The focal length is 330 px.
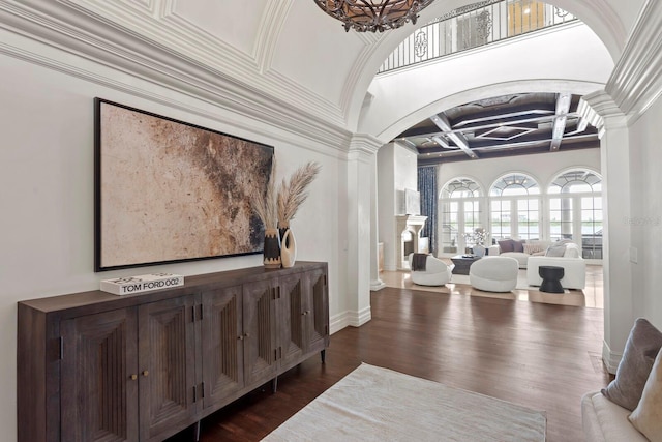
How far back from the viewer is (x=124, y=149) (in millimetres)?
2059

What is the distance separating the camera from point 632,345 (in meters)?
1.67

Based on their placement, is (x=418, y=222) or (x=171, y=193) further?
(x=418, y=222)

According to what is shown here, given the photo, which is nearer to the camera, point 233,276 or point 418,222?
point 233,276

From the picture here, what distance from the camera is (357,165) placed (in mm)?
4496

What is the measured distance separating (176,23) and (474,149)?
1010 centimetres

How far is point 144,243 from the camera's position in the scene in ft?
7.12

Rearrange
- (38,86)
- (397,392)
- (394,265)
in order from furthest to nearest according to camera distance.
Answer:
(394,265)
(397,392)
(38,86)

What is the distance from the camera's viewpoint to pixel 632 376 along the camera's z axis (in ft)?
5.20

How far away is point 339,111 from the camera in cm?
424

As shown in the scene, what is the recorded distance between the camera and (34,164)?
5.66 ft

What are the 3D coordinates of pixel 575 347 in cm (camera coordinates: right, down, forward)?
(270, 139, 362)

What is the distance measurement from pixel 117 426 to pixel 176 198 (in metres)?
1.40

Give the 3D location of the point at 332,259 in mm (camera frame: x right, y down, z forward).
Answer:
(20, 495, 4246)

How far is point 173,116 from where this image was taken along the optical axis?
240 centimetres

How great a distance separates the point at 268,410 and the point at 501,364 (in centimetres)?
225

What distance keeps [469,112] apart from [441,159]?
4911mm

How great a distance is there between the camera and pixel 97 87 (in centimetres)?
198

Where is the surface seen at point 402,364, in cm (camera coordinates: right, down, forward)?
(70, 140, 319)

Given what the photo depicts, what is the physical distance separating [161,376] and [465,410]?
206cm

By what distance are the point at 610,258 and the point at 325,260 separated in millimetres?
2855

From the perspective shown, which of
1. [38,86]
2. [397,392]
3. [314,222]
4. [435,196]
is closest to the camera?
[38,86]

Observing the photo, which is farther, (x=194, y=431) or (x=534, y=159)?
(x=534, y=159)
